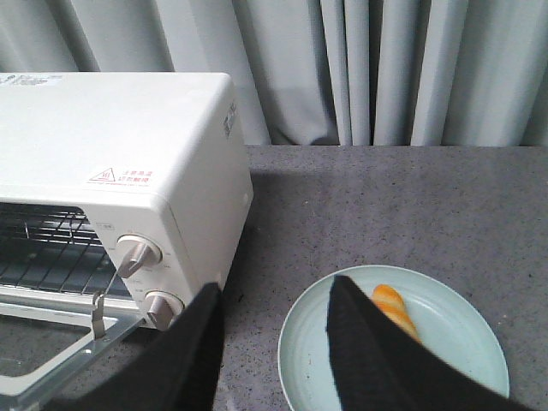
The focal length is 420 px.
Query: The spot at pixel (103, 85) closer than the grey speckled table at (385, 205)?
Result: Yes
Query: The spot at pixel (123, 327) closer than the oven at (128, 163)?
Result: No
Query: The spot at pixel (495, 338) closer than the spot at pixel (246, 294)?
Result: Yes
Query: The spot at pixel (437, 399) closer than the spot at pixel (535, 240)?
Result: Yes
